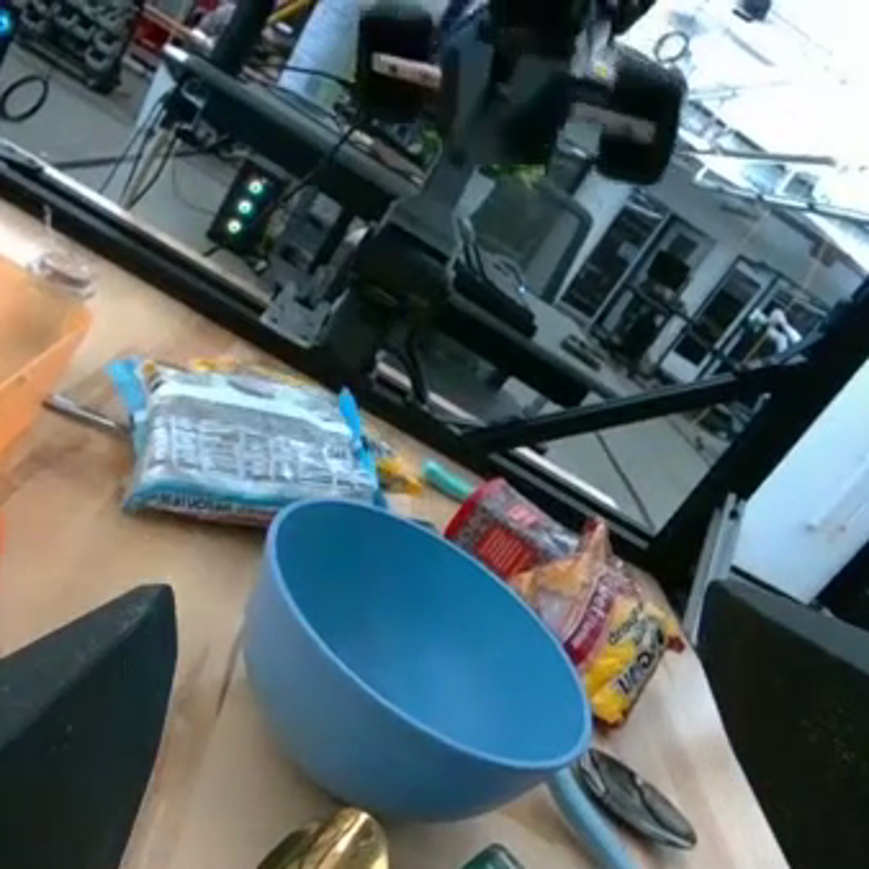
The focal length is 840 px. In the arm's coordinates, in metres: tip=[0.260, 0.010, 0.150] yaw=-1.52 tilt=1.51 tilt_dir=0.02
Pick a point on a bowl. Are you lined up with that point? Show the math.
Bowl: at (412, 654)
Going straight down, the gripper lands: below the picture
Offset right in the picture ≈ 0.100 m
Offset up in the picture ≈ 0.237 m
Picture right, in the arm's axes = (cos(yaw), sin(yaw)) = (cos(-1.52), sin(-1.52)) = (0.051, -0.999)
Picture up, in the arm's axes = (-sin(yaw), cos(yaw)) = (0.999, 0.051)
Move = offset right × picture right + offset up × picture up = 0.100 × (0.051, -0.999) + 0.237 × (0.999, 0.051) = (0.242, -0.088) m
Target = tip + move = (0.260, 0.010) + (0.242, -0.088) = (0.502, -0.078) m
Distance to move = √(0.242² + (-0.088)²) = 0.258 m
Lined up (within 0.02 m)? 0.258 ≥ 0.02, so no
